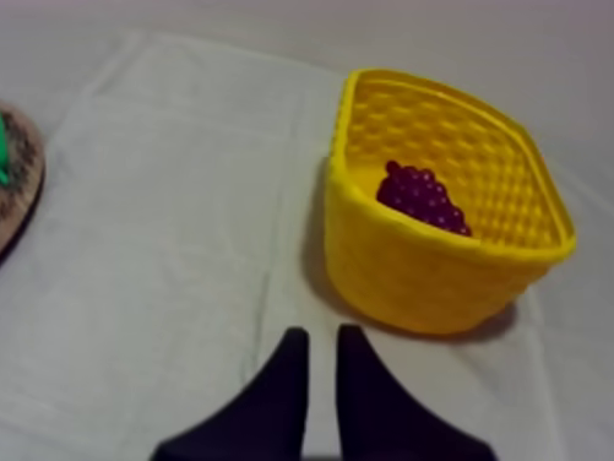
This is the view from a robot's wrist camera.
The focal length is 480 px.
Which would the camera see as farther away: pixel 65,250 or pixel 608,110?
pixel 608,110

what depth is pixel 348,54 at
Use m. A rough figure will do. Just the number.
0.65

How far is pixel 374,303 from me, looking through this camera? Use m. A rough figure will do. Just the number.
0.34

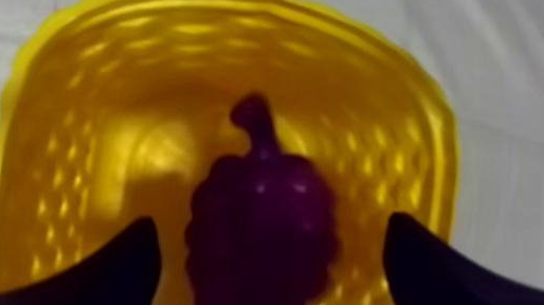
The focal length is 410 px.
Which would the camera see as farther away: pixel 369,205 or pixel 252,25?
pixel 369,205

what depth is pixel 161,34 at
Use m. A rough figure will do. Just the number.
0.18

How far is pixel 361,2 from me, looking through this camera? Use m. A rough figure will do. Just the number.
0.29

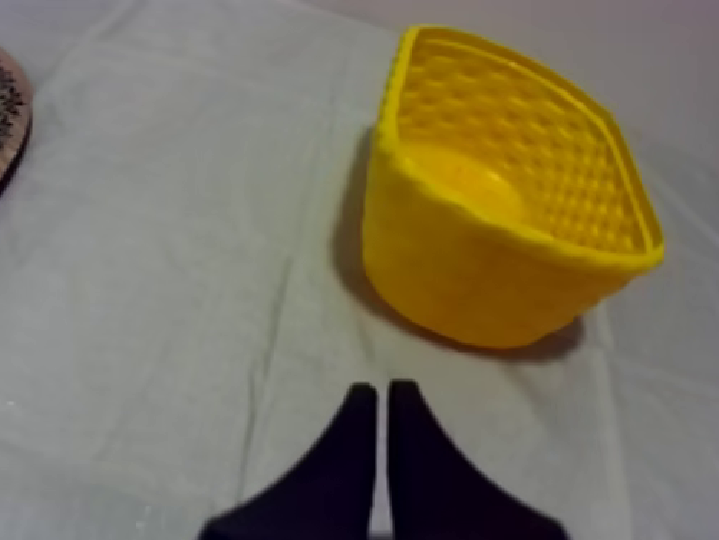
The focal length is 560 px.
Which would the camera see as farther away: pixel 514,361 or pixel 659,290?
pixel 659,290

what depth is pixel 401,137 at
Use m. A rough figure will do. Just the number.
0.46

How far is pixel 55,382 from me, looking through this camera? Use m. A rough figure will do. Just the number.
0.25

